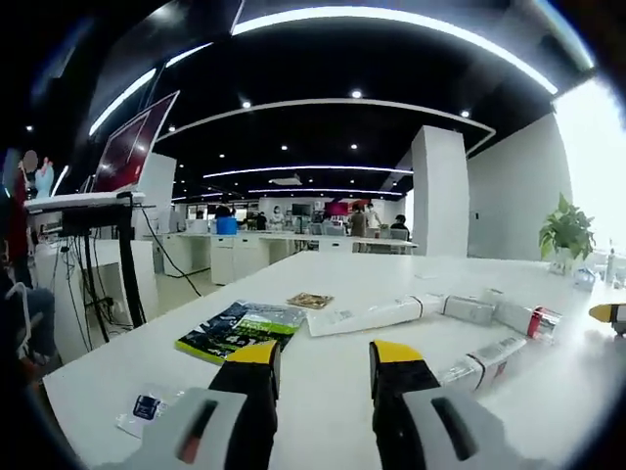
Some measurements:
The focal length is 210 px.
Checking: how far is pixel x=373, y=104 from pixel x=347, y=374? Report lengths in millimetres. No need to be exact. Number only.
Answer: 3361
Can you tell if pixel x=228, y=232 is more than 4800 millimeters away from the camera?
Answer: no
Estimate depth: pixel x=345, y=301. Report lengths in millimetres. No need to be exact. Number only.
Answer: 389
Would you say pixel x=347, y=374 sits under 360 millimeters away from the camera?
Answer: yes
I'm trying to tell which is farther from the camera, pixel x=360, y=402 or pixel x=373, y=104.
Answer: pixel x=373, y=104
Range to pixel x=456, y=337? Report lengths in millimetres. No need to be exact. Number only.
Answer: 220
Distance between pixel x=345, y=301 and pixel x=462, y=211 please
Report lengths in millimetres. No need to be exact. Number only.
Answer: 2909
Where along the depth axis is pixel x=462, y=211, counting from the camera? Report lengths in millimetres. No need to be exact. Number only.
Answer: 2443
